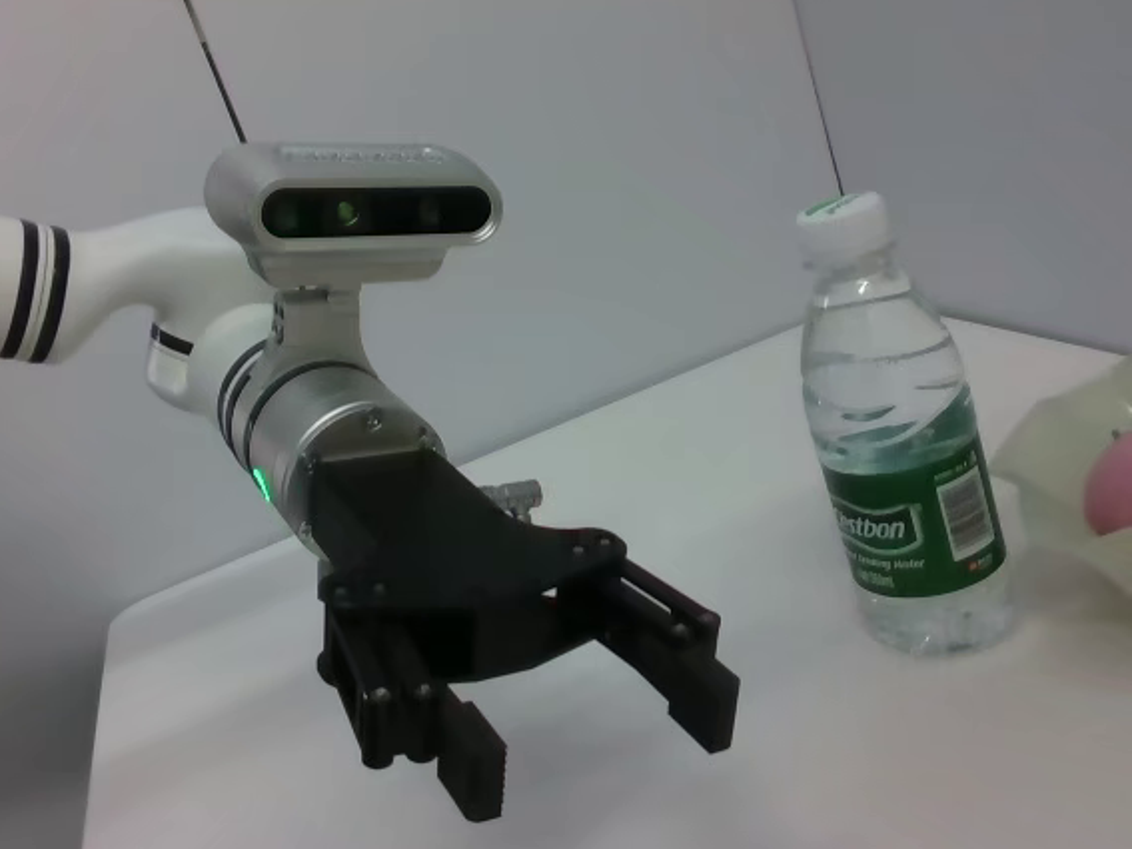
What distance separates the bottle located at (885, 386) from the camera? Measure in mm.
437 mm or so.
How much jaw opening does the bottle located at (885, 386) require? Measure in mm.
Just about 57 mm.
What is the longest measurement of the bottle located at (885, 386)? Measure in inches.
It's 7.1 in long.
